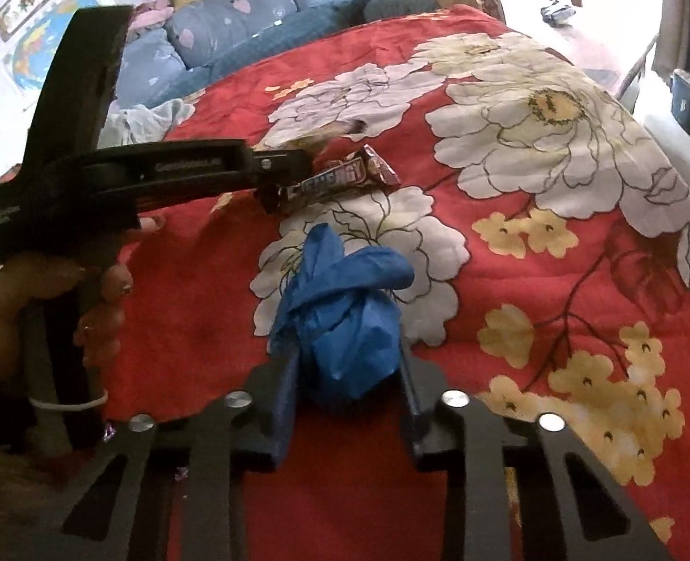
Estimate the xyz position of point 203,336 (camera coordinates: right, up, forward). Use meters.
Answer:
(-0.074, -0.030, 0.159)

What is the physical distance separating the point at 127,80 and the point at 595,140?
8.445ft

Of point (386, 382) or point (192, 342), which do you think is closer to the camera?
point (386, 382)

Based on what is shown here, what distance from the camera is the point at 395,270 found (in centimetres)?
10.7

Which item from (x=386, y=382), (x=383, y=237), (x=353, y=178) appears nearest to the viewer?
(x=386, y=382)

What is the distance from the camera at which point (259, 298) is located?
0.161 m

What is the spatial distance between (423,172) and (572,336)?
118 millimetres

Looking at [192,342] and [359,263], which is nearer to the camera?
[359,263]

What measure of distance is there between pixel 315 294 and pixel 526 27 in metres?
1.055

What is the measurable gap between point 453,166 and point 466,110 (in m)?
0.055

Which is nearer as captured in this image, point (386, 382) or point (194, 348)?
point (386, 382)

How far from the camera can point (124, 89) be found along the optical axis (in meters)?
1.593

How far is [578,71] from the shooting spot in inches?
6.76

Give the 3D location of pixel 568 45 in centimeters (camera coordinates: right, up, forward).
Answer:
(57.6, 58.7, 51.2)

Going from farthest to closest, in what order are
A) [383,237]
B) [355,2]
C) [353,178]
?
1. [355,2]
2. [353,178]
3. [383,237]

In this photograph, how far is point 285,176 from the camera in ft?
0.566

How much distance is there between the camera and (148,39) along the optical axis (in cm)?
152.1

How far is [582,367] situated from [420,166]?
136 mm

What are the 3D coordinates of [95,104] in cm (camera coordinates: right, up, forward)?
(-9.7, 6.6, 8.3)

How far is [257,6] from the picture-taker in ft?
5.577

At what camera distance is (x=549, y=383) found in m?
0.091

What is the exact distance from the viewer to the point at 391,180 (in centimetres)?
17.6

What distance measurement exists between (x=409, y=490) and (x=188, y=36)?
8.565 feet
